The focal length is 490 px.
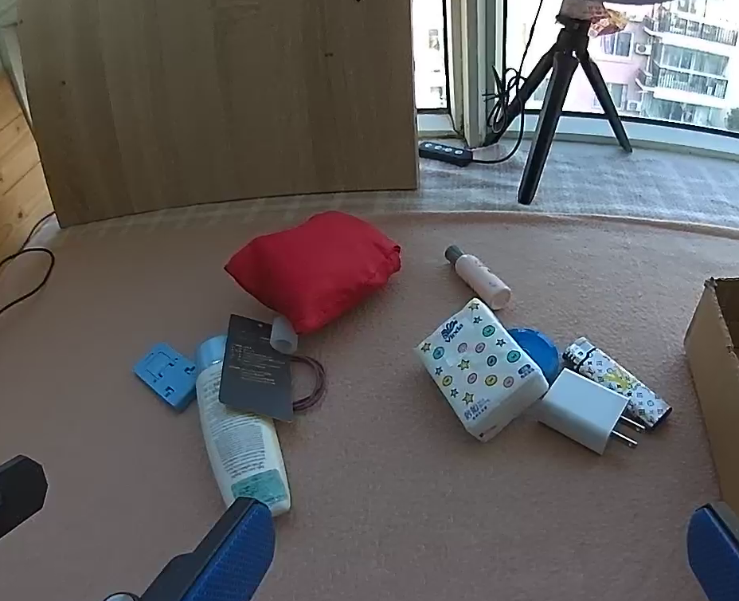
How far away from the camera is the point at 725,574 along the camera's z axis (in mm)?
64

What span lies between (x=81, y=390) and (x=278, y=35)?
37.8 cm

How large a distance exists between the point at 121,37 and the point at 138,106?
0.093 metres

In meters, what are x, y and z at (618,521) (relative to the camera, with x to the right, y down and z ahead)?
(0.133, 0.121, 0.224)

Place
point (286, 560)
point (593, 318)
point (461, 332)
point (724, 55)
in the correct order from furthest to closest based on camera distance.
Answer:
1. point (724, 55)
2. point (593, 318)
3. point (461, 332)
4. point (286, 560)

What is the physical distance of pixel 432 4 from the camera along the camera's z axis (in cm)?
51.0

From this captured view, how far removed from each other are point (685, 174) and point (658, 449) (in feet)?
1.262

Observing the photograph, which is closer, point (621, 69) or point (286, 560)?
point (286, 560)

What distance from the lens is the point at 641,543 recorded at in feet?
0.690

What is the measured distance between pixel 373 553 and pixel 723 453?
210mm

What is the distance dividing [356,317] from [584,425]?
0.190 metres

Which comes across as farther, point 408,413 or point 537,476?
point 408,413

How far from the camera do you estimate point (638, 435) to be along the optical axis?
25.8 cm

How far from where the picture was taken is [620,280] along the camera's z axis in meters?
0.360

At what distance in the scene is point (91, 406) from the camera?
0.364 m

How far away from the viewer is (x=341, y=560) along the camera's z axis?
242 mm

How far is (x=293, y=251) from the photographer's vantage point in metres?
0.369

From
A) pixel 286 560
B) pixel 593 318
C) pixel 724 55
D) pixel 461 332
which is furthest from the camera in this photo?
pixel 724 55

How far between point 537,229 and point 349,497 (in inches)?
11.27

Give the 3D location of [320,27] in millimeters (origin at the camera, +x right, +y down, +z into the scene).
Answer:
(-61, -269, 434)

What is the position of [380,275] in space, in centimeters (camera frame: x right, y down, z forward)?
(0.8, -1.9, 37.4)

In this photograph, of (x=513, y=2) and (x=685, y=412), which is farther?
(x=513, y=2)

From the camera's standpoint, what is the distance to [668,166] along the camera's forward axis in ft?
1.619
